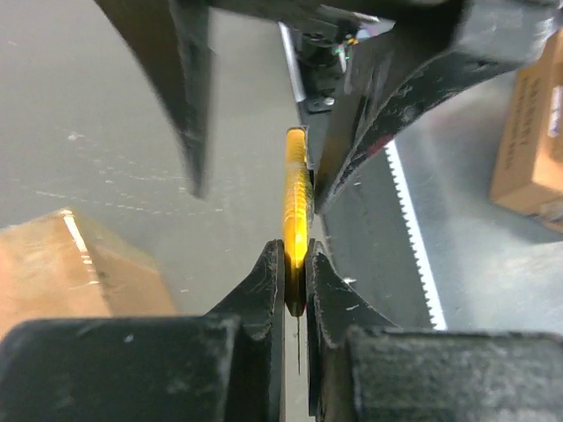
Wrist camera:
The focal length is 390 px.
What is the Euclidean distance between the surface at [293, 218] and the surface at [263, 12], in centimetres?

8.5 cm

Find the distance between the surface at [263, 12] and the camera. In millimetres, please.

153 mm

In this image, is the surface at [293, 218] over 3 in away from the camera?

yes

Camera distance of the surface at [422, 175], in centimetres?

55.7 cm

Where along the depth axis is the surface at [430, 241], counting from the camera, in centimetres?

53.2 cm

